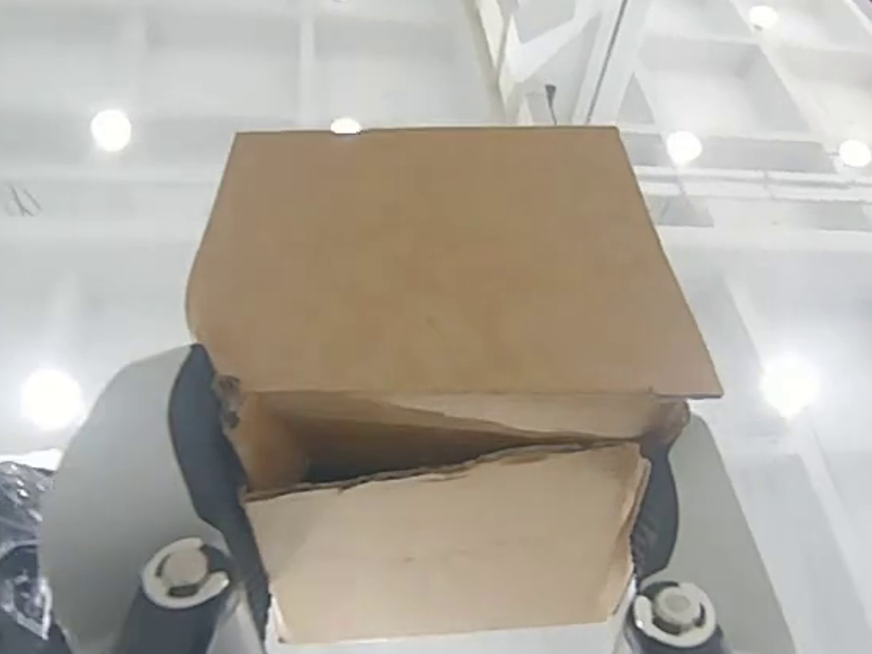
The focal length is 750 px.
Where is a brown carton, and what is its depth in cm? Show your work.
Pixel: (446, 333)
Edges: (222, 392), (709, 358)
Size in pixels = sqrt((709 - 222)^2 + (392 - 358)^2) = 488 px
Actual size: about 7.2 cm
Depth = focal length * actual size / size in pixels = 750 * 7.2 / 488 = 11.1 cm
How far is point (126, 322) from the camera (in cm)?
658.3
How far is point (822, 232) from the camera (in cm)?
716.1
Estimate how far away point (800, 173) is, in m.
7.526
